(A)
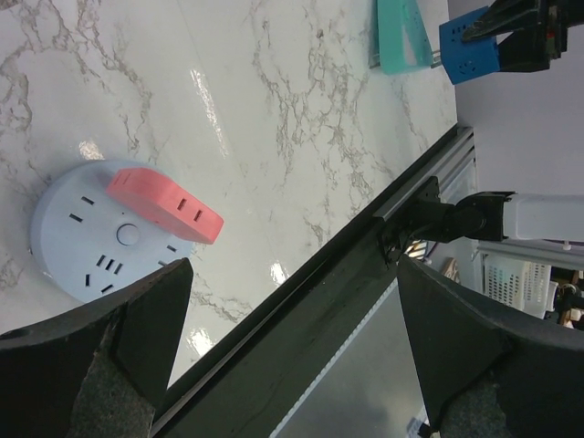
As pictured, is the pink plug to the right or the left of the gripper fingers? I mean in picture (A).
Left.
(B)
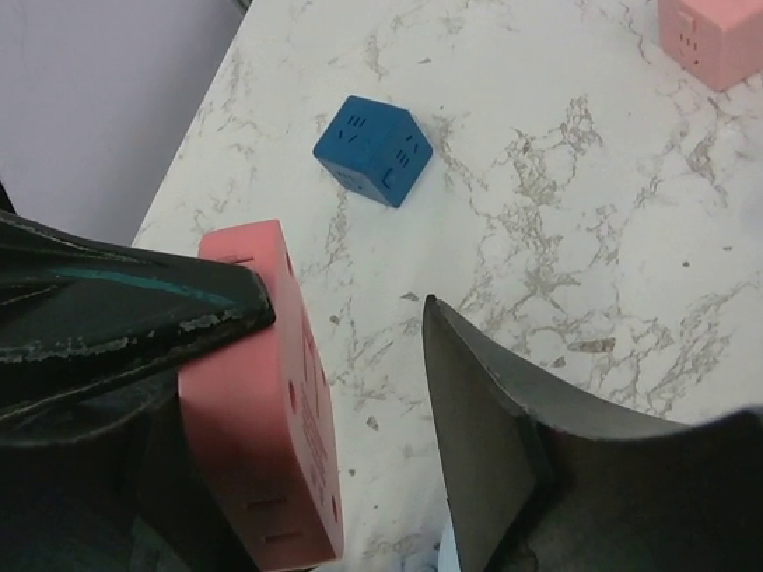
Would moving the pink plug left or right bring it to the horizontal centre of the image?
Left.
